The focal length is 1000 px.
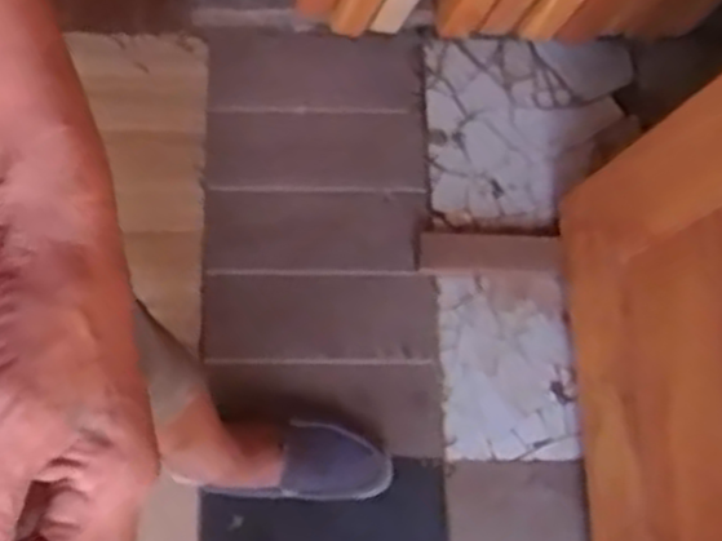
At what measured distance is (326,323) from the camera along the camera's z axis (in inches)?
52.68

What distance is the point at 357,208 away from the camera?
1.40 meters

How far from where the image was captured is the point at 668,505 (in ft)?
3.69

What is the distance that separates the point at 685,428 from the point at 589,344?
0.21 metres

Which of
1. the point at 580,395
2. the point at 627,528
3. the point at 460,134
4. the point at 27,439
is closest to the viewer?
the point at 27,439

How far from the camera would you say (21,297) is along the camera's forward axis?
0.30 meters

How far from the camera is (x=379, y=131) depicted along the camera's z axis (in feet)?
4.73

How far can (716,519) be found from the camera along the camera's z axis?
1.05 metres

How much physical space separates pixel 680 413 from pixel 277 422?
467 mm

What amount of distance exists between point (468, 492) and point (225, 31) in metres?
0.74

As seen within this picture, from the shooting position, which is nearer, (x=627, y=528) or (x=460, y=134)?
(x=627, y=528)

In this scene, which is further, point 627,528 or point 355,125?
point 355,125

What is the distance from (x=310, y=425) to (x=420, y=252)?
29.0cm

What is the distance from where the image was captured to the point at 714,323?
1085 millimetres

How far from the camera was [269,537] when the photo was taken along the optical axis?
1.23 meters

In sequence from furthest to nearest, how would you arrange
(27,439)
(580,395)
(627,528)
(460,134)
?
(460,134) > (580,395) > (627,528) > (27,439)

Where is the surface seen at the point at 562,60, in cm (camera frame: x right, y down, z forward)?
(29.9, -31.5, 153.0)

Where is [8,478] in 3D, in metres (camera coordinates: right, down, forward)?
(-0.104, 0.061, 0.287)

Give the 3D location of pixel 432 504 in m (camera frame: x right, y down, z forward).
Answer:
(0.087, 0.291, 1.266)

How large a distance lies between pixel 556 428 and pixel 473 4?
0.56 meters

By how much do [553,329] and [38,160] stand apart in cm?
110.7

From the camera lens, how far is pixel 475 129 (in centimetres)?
146.4

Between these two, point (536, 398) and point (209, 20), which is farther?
point (209, 20)
